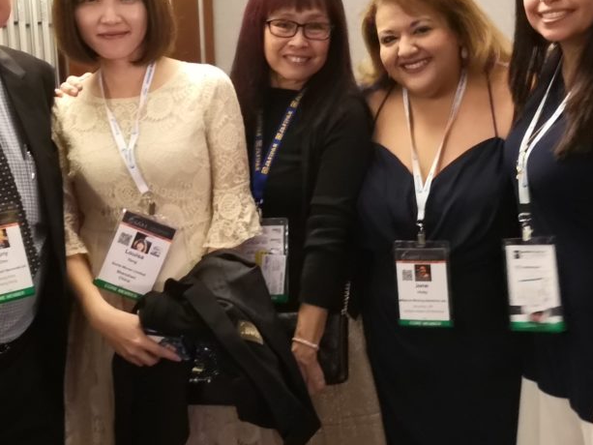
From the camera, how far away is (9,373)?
1.95 meters

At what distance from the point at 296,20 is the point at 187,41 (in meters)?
4.84

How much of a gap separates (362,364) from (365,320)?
90mm

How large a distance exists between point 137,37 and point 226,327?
0.61m

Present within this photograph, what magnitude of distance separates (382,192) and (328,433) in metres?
0.52

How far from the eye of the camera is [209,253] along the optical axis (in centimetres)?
196

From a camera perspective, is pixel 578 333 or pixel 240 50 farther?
pixel 240 50

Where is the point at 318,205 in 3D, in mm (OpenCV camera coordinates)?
(45, -34, 2023)

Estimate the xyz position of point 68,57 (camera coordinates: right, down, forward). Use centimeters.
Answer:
(-47, -34, 212)

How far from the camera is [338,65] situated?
214 cm

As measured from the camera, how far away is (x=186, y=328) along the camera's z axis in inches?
73.6

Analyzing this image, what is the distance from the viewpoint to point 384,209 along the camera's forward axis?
6.63 ft

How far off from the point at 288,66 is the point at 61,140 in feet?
1.59

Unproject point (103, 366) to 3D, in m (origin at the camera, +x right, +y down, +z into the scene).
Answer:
(-0.39, 0.29, 2.11)

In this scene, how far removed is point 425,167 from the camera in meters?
2.03

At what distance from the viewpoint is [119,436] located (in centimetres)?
202

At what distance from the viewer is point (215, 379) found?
1977mm

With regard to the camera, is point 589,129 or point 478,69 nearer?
point 589,129

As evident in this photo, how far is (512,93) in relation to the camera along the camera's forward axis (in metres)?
2.02

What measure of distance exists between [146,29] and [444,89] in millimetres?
615
